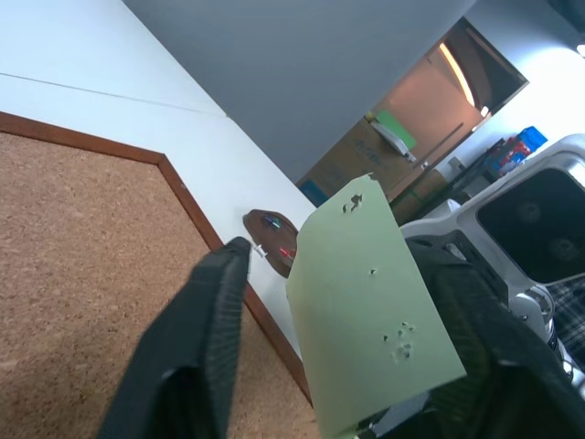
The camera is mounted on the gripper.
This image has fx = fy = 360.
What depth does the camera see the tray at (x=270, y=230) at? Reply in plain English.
I'd say 39.2 centimetres.
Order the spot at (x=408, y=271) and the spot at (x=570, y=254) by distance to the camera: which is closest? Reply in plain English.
It's the spot at (x=408, y=271).
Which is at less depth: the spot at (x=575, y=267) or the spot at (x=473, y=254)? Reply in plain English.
It looks like the spot at (x=575, y=267) is nearer.
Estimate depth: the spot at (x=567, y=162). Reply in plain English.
That's 13.4 centimetres.
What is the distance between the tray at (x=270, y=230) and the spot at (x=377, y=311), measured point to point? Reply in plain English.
31.5 centimetres or so.
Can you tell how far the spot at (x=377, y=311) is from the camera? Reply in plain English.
About 8.1 centimetres.
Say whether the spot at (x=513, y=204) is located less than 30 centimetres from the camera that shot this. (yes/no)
Yes
